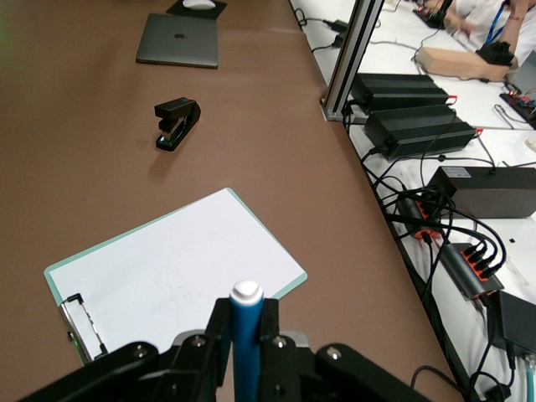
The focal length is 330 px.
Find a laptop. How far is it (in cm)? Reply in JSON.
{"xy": [179, 41], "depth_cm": 92.7}
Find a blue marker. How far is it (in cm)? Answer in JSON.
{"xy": [246, 297], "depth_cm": 13.9}
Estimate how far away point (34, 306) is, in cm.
41.2
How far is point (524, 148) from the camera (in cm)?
87.2
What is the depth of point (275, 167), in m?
0.657
